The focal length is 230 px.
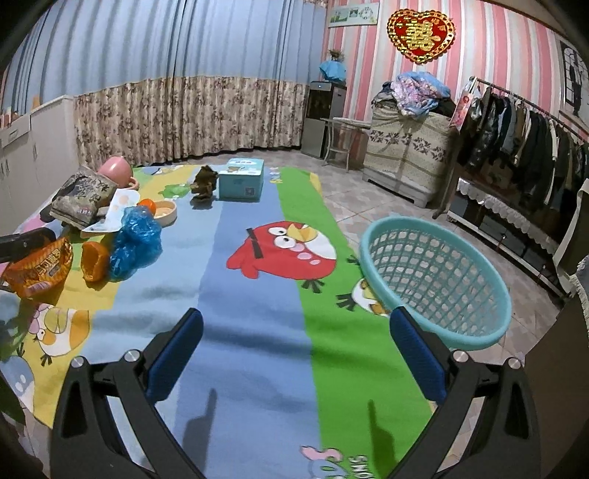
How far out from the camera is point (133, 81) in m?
1.323

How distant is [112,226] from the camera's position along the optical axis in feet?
0.735

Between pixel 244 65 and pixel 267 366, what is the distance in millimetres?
2851

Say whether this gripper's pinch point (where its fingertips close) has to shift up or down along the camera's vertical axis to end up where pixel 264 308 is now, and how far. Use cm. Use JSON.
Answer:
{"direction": "down", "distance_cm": 2.2}

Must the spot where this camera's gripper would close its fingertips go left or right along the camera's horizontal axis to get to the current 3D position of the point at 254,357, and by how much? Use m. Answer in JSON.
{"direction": "left", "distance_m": 0.032}

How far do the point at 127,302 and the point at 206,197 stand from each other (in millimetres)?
218

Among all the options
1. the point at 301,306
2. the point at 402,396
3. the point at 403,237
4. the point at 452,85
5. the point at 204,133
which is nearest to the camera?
the point at 402,396

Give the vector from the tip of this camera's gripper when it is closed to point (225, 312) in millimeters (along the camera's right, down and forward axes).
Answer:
(-62, 24, 54)

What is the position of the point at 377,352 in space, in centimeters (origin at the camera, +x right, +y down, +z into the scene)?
(6.7, 9.0, 16.1)

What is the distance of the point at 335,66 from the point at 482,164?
6.884 feet

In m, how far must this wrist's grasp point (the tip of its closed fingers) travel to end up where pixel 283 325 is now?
0.061

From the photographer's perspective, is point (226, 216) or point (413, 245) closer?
point (226, 216)

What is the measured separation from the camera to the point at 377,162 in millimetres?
2018

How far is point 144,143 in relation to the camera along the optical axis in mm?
1786

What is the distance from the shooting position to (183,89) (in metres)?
1.727

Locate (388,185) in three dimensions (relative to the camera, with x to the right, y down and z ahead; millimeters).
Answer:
(895, -551, 2018)

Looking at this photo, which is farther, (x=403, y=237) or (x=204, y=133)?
(x=204, y=133)

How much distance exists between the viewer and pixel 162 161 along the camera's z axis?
2020 mm

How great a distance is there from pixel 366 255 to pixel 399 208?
5.654ft

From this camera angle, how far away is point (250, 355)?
5.97 inches

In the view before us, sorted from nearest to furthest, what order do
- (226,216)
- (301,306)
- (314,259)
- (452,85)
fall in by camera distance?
(301,306) → (314,259) → (226,216) → (452,85)

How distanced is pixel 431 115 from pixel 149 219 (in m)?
2.075

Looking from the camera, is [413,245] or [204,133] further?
[204,133]

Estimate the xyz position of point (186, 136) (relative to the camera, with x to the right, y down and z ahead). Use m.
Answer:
(-1.179, -1.147, 2.071)

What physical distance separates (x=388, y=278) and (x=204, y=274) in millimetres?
331

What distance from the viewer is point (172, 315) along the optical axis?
16.3 centimetres

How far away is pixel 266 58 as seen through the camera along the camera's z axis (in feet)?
6.728
